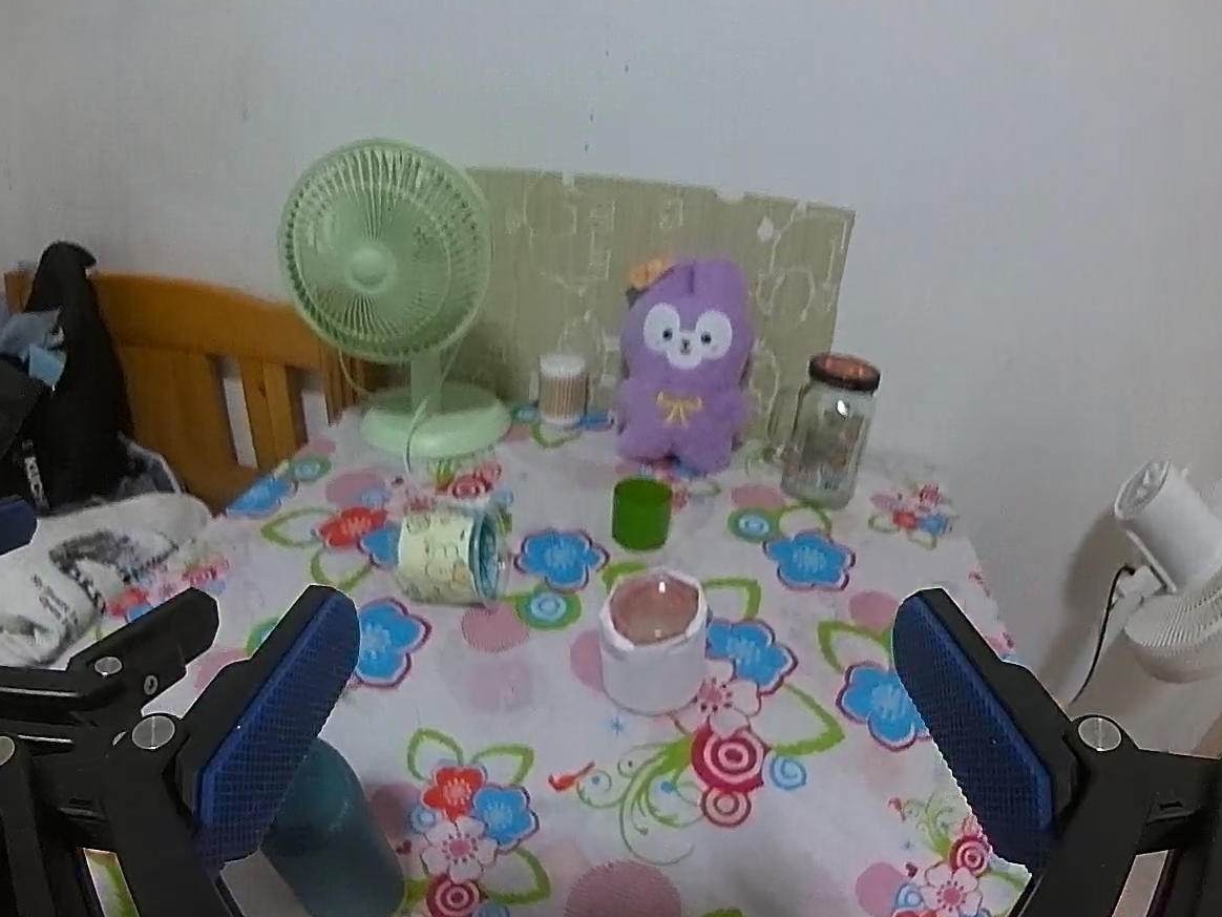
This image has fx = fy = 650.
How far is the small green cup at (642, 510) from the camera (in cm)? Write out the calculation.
Physical size: about 6.4 cm
Edges: (640, 549), (644, 478)
Apparent size = sqrt((644 - 640)^2 + (549 - 478)^2) = 71 px
Distance from the camera = focal length * physical size / apparent size = 650 * 6.4 / 71 = 58.6 cm
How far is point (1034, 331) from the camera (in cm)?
66.3
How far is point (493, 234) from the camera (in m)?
0.732
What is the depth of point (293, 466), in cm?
60.9
